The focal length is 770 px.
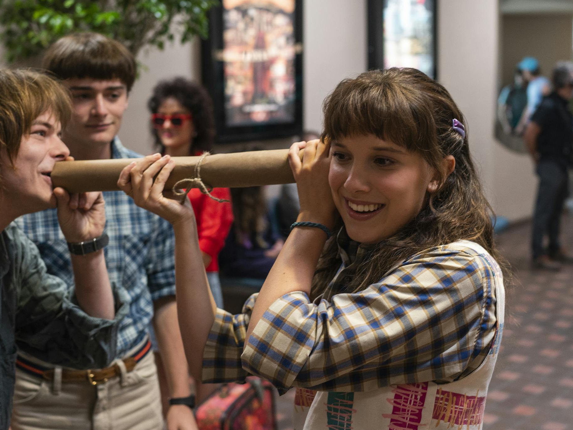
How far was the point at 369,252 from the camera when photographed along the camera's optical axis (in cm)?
134

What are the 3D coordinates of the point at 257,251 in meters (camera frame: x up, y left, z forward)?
(-0.21, 0.17, 4.49)

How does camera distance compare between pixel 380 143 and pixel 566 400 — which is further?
pixel 566 400

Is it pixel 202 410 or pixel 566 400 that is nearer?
pixel 202 410

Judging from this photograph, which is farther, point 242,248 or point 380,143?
point 242,248

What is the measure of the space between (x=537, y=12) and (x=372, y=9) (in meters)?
12.5

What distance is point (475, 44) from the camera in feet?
27.0

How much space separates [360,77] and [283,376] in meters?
0.51

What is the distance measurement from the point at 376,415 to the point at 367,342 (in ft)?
0.52

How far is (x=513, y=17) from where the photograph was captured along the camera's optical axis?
18576 millimetres

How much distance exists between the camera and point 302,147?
4.40 ft

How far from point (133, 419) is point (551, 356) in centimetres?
359

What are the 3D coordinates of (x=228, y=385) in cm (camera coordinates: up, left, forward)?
(-72, 24, 328)

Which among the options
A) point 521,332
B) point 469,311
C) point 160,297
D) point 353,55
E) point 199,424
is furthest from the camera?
point 353,55

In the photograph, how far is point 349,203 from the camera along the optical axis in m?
1.31

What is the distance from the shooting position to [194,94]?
11.3ft

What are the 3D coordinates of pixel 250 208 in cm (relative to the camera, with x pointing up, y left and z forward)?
(4, 20, 442)

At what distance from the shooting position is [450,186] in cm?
134

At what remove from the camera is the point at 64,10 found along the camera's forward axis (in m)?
4.01

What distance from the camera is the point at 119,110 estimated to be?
2.08 meters

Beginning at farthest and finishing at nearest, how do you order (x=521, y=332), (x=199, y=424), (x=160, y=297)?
(x=521, y=332) → (x=199, y=424) → (x=160, y=297)

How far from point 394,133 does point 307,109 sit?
522cm

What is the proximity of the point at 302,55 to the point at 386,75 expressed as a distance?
4.90 metres
